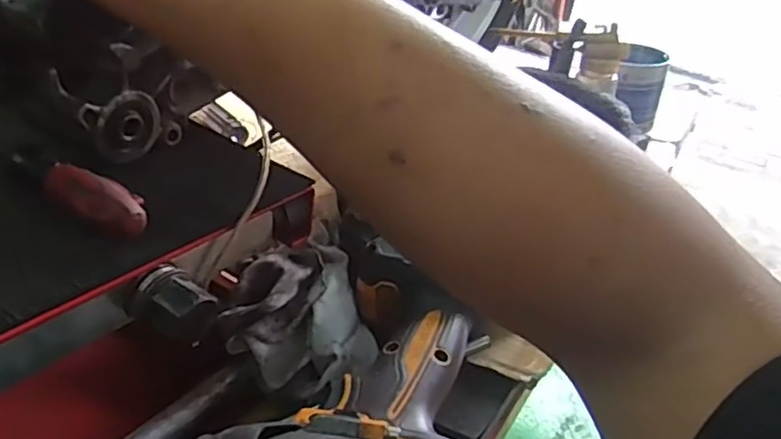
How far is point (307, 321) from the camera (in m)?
0.400
